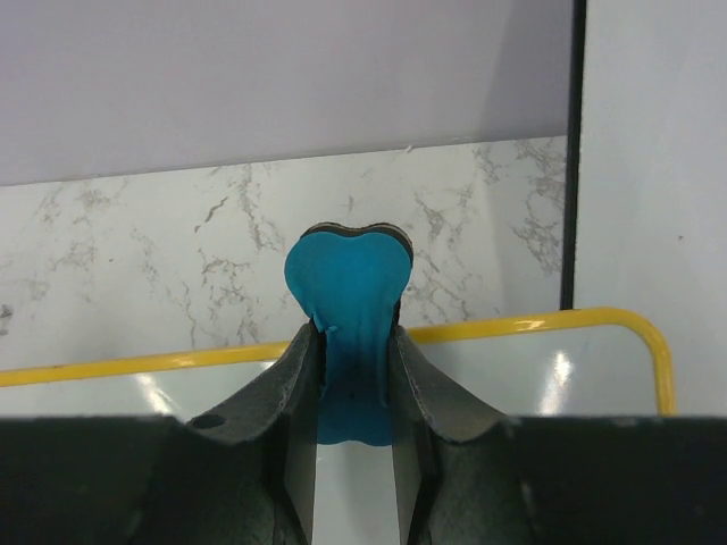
distance from camera to the point at [40, 45] (centimeters)? A rough figure will do. Say it as you would aloud.
thirty-three centimetres
i need the depth for the point at [97, 278]
Give it in centimeters. A rough figure will do. Say it as you would aloud.
thirty-nine centimetres
Please estimate how far the point at [215, 325] lies from the point at [440, 42]. Give it in centimeters. A rough figure will do. Say it as you would aloud.
twenty-seven centimetres
The point at [440, 42] and the blue eraser located at [345, 285]: which of them is farther from the lens?
the point at [440, 42]
Looking at this photo, is the point at [694, 139] farther from the camera than the point at [520, 70]? Reply YES or NO.
NO
For this image, determine the depth of the point at [324, 474]. Give it in centimeters. A rough figure will do. Say it as you would aloud.
eighteen centimetres
From where this photo was taken, how far away is the point at [215, 325] (centimeters)? A rough figure will do. Say it as you would aloud.
thirty-four centimetres
dist the blue eraser located at [345, 285] to the point at [520, 70] (centimeters)? A rough figure will do. Say it as you would aloud.
thirty centimetres
